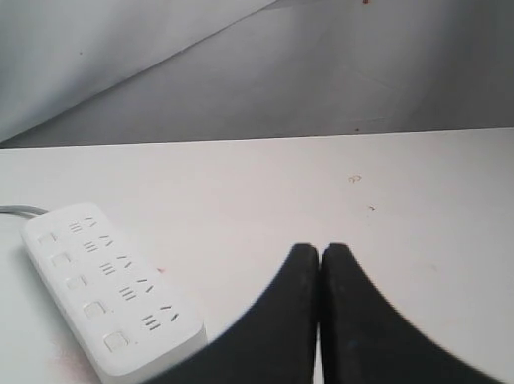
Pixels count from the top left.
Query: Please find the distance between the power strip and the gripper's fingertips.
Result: 271 millimeters.
